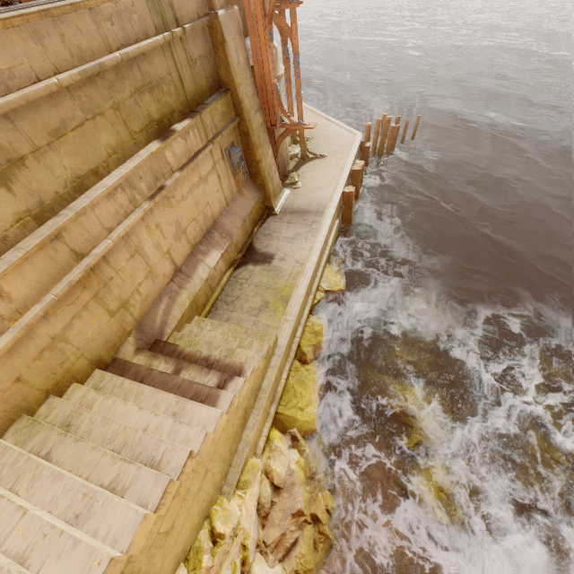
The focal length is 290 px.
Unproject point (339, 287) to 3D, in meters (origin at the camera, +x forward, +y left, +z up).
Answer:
(9.59, -1.75, -0.01)

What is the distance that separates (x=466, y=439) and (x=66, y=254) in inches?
357

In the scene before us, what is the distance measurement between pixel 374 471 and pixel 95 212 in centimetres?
771

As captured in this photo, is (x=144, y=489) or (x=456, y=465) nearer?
(x=144, y=489)

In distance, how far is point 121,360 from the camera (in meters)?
5.57

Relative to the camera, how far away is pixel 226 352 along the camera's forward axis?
6094 millimetres

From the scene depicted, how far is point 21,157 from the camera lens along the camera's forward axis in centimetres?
388

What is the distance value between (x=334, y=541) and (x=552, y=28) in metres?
48.8

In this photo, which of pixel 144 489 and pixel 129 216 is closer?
pixel 144 489

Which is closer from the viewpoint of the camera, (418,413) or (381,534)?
(381,534)

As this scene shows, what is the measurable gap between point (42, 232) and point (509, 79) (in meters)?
31.8

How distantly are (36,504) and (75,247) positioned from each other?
340 cm

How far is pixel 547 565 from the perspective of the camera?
532cm

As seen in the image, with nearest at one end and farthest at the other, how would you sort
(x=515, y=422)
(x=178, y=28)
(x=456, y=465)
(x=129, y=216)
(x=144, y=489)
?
(x=144, y=489), (x=129, y=216), (x=178, y=28), (x=456, y=465), (x=515, y=422)

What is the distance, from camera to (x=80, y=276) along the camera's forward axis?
15.0ft

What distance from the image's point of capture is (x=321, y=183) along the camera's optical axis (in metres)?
11.2

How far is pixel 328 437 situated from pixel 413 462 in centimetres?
199

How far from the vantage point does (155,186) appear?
5.90 m

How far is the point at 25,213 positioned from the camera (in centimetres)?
402

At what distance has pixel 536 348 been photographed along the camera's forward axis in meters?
8.33

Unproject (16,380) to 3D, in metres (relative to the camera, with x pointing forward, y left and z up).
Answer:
(4.10, 3.86, -1.34)

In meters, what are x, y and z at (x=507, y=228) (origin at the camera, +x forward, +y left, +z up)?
(11.93, -9.15, 2.44)

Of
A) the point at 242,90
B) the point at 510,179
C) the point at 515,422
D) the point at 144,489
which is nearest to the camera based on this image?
the point at 144,489
